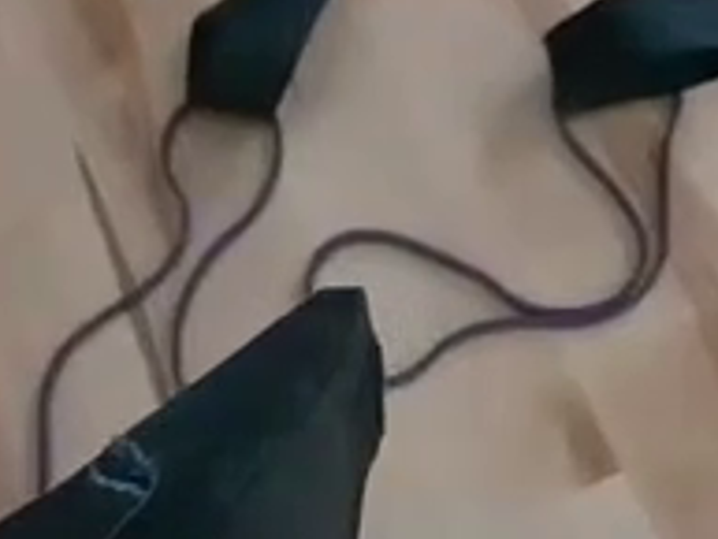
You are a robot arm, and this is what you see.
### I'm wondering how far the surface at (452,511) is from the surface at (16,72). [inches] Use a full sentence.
The real-world distance between the surface at (16,72) and the surface at (452,511) is approximately 6.0 inches.

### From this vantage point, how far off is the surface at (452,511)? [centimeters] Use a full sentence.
The estimated depth of the surface at (452,511) from the camera is 26.2 centimeters.

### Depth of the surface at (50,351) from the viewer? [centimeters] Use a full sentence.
The camera sees the surface at (50,351) at a depth of 27.9 centimeters.

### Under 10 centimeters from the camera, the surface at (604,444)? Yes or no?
No.

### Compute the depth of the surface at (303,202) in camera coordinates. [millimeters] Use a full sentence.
The surface at (303,202) lies at roughly 292 millimeters from the camera.

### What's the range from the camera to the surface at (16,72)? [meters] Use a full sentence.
The camera is separated from the surface at (16,72) by 0.309 meters.

